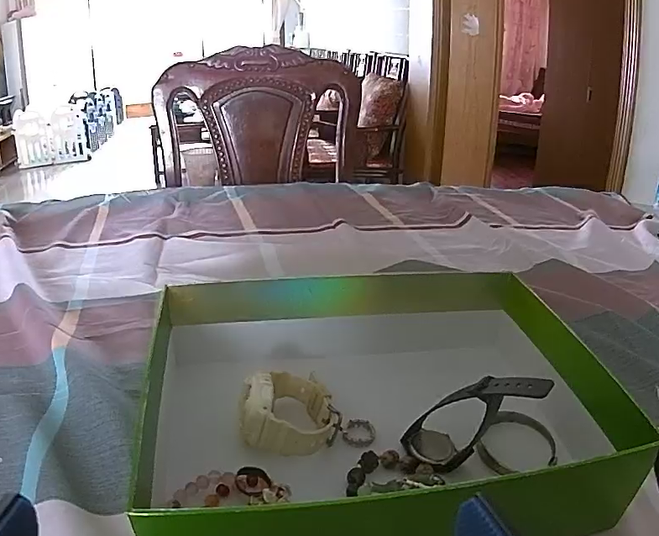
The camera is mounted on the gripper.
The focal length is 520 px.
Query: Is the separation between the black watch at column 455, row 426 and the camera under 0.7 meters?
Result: yes
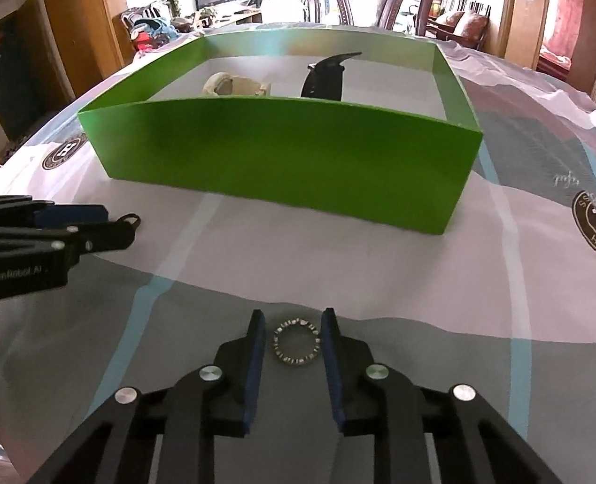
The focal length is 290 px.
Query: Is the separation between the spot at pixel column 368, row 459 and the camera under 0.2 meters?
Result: yes
